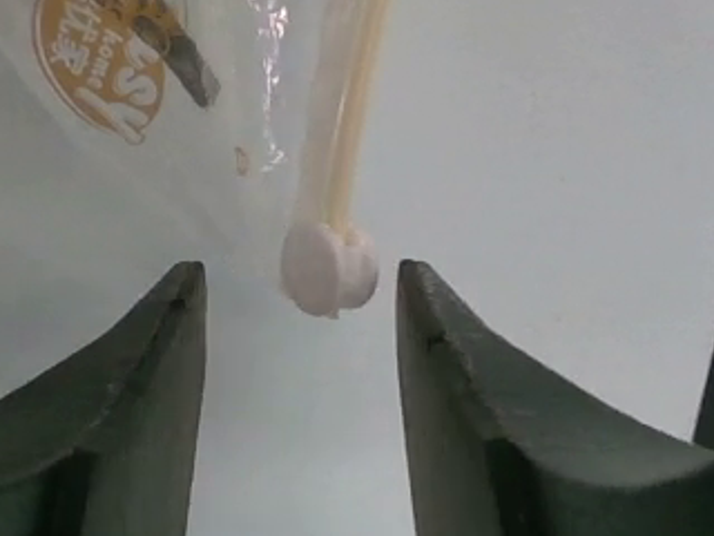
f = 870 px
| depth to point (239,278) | 206 mm |
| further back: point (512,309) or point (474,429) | Point (512,309) |
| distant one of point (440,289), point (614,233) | Point (614,233) |
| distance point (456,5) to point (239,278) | 81 mm |
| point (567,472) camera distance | 66 mm |
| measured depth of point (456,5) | 198 mm |
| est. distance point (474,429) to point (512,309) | 140 mm |
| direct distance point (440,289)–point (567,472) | 68 mm |
